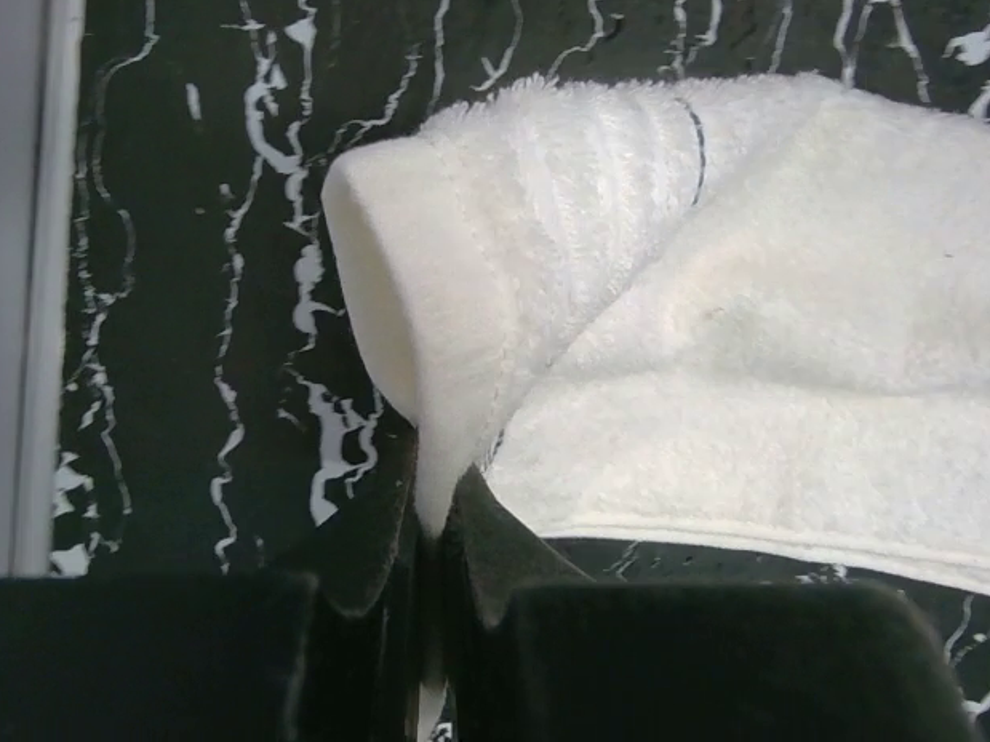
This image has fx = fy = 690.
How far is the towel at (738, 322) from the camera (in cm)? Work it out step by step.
Physical span: about 14.9 cm
Endpoints: (710, 545), (770, 77)
Span in pixels = sqrt((770 - 710)^2 + (545 - 77)^2) = 472 px
Depth = focal length * physical span / span in pixels = 690 * 14.9 / 472 = 21.8 cm
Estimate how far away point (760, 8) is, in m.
0.201
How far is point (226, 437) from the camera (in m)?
0.239
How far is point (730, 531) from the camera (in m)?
0.235
